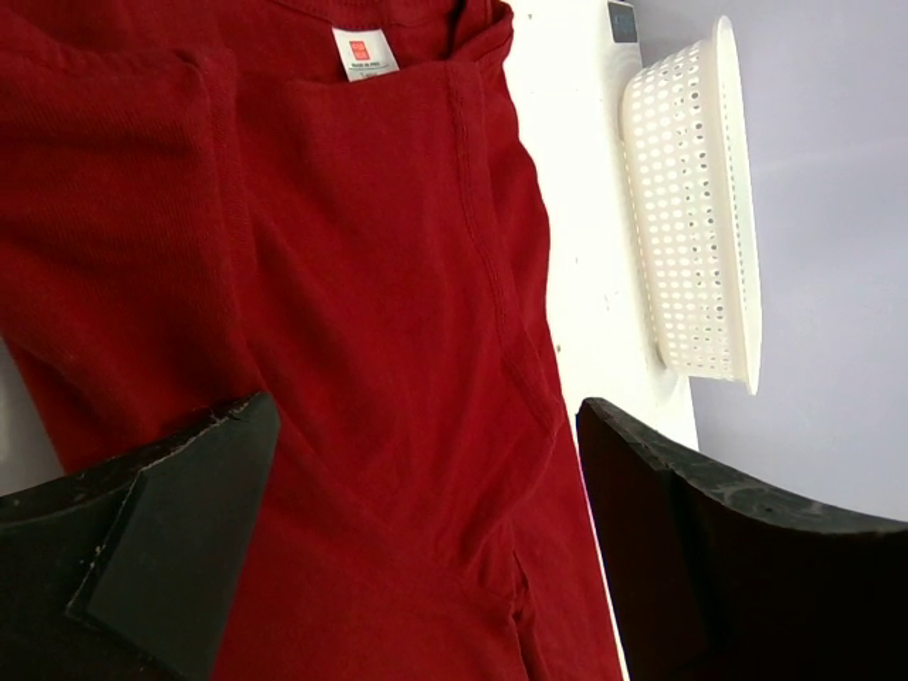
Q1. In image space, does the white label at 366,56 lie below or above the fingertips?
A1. In the photo, the white label at 366,56 is above the fingertips.

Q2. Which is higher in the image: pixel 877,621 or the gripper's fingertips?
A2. The gripper's fingertips are higher in the image.

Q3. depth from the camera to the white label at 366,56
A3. Its depth is about 20.1 centimeters.

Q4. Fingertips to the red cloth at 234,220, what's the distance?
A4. My estimate: 6.9 centimeters.

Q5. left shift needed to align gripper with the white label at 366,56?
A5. yes

